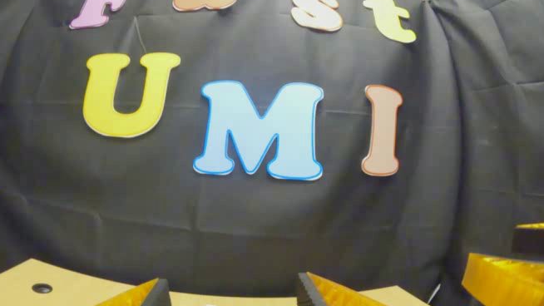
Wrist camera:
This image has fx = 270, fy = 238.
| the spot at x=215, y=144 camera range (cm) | 79.1 |
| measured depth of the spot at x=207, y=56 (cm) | 80.9 |
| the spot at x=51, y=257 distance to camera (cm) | 66.7 |
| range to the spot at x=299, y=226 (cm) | 80.3 |
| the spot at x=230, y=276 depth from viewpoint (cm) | 76.4 |
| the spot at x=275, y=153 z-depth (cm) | 81.7 |
